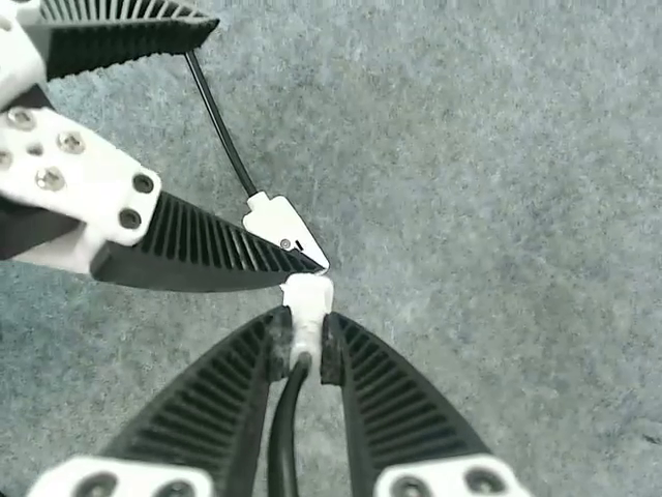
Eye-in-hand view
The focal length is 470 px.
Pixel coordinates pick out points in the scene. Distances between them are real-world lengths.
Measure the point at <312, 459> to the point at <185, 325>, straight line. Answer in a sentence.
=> In the real scene, the point at <312, 459> and the point at <185, 325> are separated by 11.2 centimeters, point to point.
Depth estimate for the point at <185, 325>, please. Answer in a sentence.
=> The camera is separated from the point at <185, 325> by 26.8 centimeters.
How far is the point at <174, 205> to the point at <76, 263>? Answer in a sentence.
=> The segment joining the point at <174, 205> and the point at <76, 263> has a length of 2.9 centimeters.
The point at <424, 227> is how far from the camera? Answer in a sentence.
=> The distance from the camera to the point at <424, 227> is 28.9 centimeters.
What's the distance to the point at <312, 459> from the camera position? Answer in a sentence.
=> Measured from the camera, the point at <312, 459> is 28.6 centimeters away.
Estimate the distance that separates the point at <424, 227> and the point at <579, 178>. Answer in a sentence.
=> The distance separating the point at <424, 227> and the point at <579, 178> is roughly 10.9 centimeters.
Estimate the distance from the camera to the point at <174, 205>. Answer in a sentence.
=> The point at <174, 205> has a depth from the camera of 12.8 centimeters.
